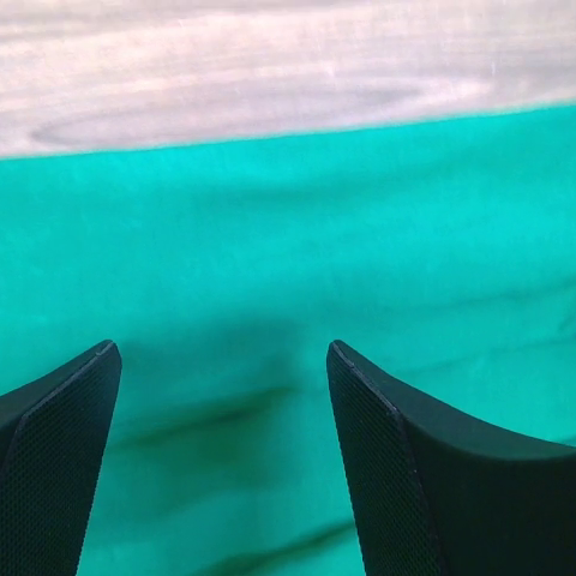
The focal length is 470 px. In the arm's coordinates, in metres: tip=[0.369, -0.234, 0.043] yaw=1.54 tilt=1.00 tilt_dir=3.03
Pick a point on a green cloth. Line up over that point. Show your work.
Green cloth: at (451, 246)
Going straight down, the gripper lands at: (215, 352)
Error right in the image ~ 0.094 m
Error up in the image ~ 0.042 m
Image right, in the arm's axes = (cos(yaw), sin(yaw)) = (cos(1.54), sin(1.54)) = (0.031, 1.000)
Image up, in the arm's axes = (-sin(yaw), cos(yaw)) = (-1.000, 0.031)
Move = error right * image right + error up * image up = 0.094 * (0.031, 1.000) + 0.042 * (-1.000, 0.031) = (-0.039, 0.095) m
Target = tip + move = (0.369, -0.234) + (-0.039, 0.095) = (0.330, -0.139) m
Distance to move = sqrt((-0.039)**2 + 0.095**2) = 0.103 m
Already lined up (within 0.02 m)? 0.103 >= 0.02, so no
